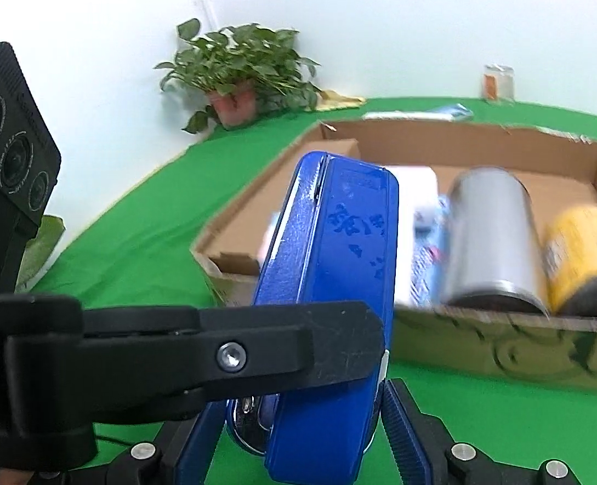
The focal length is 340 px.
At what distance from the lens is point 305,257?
0.12 m

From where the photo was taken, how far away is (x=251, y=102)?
103.0 centimetres

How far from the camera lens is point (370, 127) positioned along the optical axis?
20.40 inches

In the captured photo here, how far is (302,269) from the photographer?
0.404 feet

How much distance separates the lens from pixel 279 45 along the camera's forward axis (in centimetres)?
91.1

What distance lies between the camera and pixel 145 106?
0.87m

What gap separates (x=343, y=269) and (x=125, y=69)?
0.98 m

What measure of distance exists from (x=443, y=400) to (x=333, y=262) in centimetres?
14.5

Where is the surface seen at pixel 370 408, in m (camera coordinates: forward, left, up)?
(0.101, -0.024, -0.054)

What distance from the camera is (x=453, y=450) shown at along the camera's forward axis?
0.223 ft

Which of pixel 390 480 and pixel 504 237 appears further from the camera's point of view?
pixel 504 237

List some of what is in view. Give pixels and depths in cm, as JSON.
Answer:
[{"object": "silver metal can", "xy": [489, 245], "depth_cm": 20.4}, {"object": "potted green plant", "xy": [242, 69], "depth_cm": 93.0}, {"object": "yellow-and-black cylinder", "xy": [593, 262], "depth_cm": 16.4}, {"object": "open shallow brown cardboard box", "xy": [549, 354], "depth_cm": 16.3}]

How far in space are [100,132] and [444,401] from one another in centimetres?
94.3

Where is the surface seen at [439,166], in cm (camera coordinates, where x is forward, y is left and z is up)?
(48.0, -21.3, 12.1)

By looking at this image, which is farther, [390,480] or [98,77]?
[98,77]

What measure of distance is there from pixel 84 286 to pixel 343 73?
0.94 metres

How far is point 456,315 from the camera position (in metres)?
0.18

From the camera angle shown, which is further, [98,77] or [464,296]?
[98,77]
